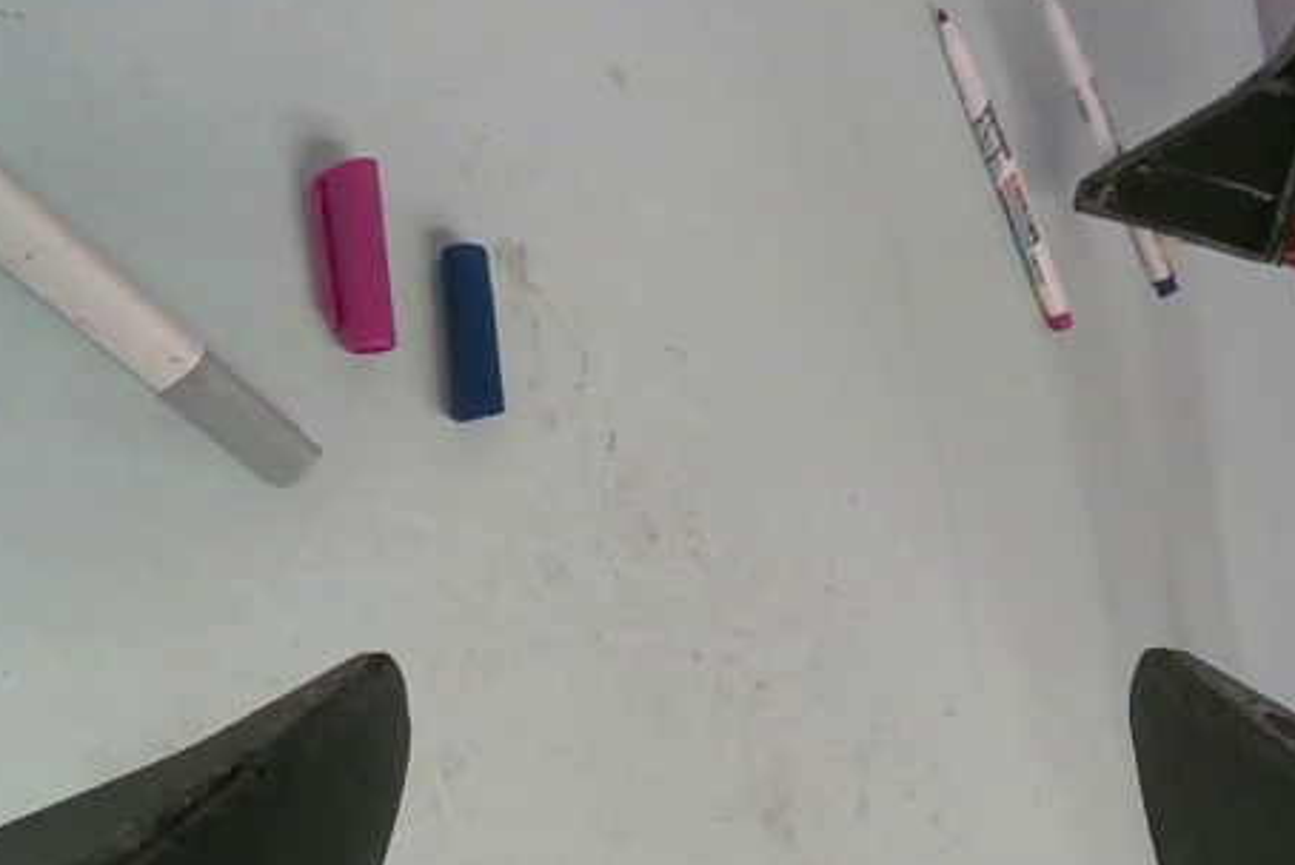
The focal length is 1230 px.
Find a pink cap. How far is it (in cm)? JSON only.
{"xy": [346, 192], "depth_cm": 26.3}
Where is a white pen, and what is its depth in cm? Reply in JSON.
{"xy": [1059, 21], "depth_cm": 54.3}
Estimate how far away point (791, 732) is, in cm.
36.4
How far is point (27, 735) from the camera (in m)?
0.215
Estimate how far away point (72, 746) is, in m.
0.220
